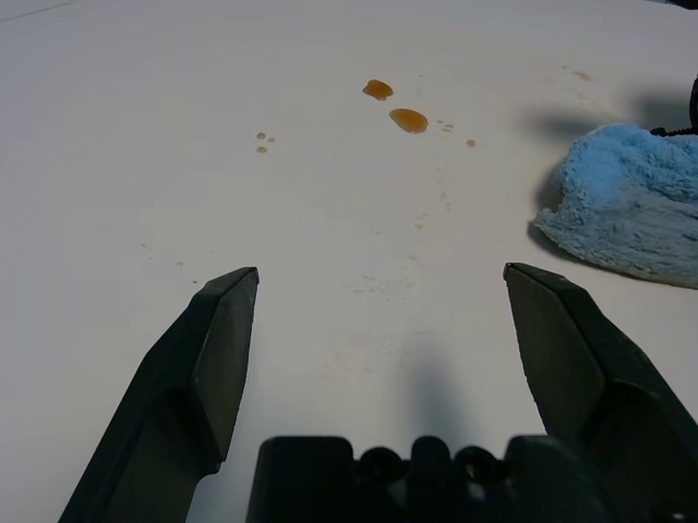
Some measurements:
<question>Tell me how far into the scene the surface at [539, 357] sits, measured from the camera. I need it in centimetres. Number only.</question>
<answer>10.3</answer>
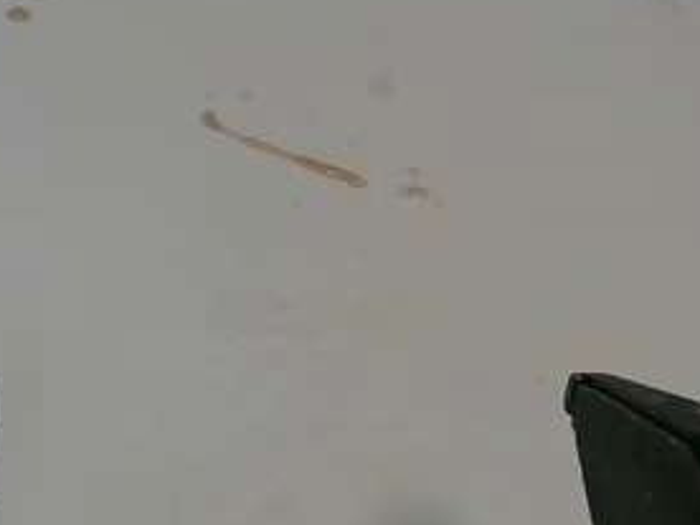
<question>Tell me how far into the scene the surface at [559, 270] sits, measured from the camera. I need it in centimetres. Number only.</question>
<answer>24.7</answer>
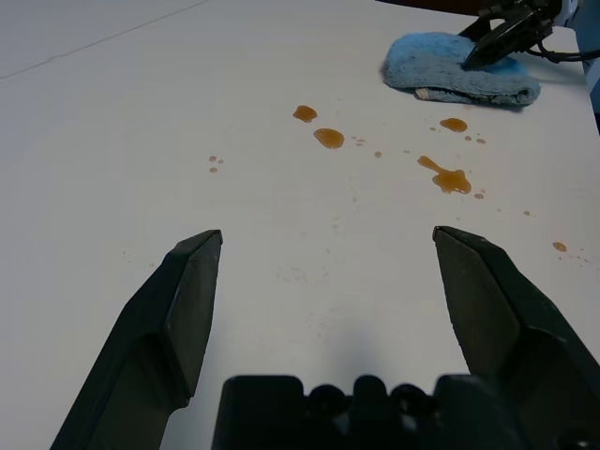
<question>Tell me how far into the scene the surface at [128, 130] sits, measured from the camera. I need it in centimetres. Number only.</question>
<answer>31.5</answer>
